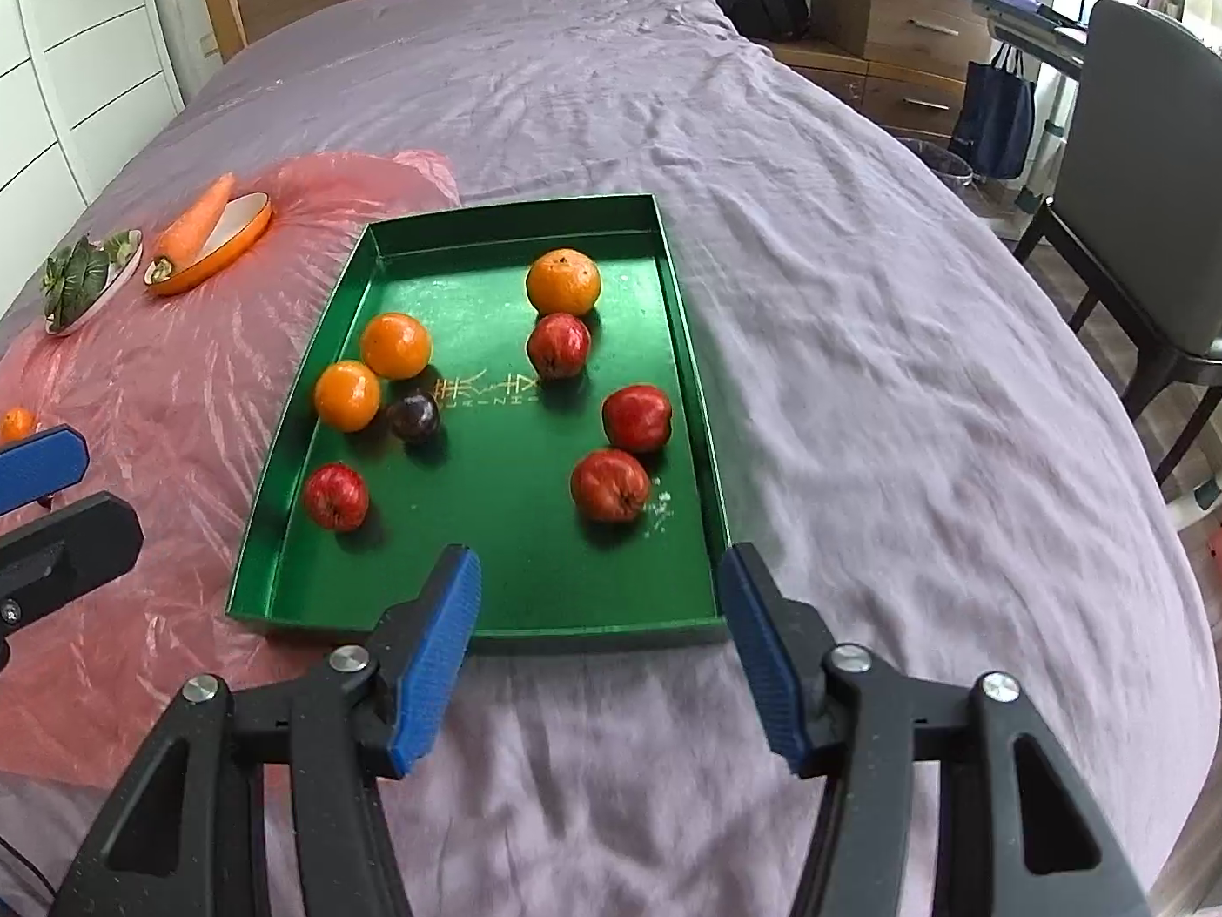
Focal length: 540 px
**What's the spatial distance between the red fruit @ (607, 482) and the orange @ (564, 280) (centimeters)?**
13.3 centimeters

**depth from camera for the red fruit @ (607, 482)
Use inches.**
8.8 inches

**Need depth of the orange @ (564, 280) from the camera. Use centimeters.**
30.3 centimeters

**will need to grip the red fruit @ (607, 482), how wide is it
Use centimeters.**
3.4 centimeters

